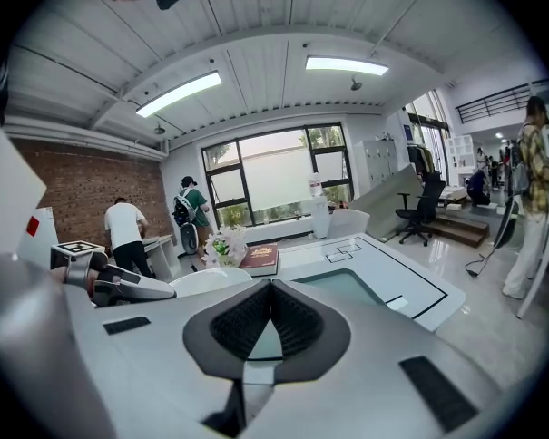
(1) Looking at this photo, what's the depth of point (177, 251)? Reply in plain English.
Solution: Its depth is about 3.04 metres.
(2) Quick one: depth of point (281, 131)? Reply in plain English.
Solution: Depth: 2.94 metres.
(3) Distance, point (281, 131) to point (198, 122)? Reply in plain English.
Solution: I get 1.92 metres.
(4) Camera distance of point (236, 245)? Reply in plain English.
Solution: I'd say 0.56 metres.
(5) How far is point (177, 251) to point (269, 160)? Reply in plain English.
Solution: Estimated: 3.25 metres.
